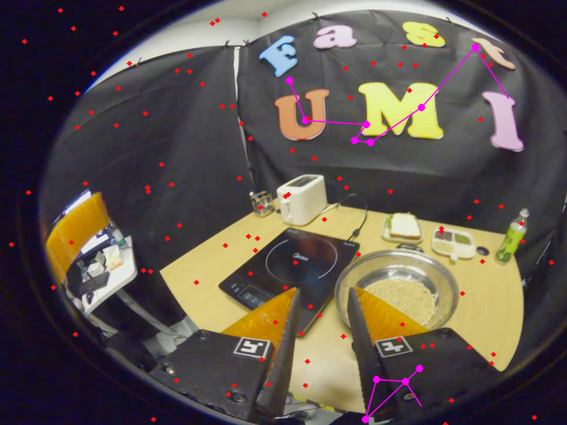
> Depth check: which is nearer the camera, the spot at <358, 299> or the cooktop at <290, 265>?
The spot at <358, 299>.
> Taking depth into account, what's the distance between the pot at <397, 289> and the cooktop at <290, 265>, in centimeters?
Roughly 27.9 cm.
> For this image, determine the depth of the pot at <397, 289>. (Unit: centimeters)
Roughly 37.0 cm.
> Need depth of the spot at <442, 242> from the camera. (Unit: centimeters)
Roughly 44.7 cm.
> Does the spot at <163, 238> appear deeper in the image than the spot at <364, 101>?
Yes.
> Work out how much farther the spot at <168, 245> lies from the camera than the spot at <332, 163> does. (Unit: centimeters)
Roughly 18.4 cm.
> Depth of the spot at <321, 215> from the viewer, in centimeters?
Roughly 80.5 cm.
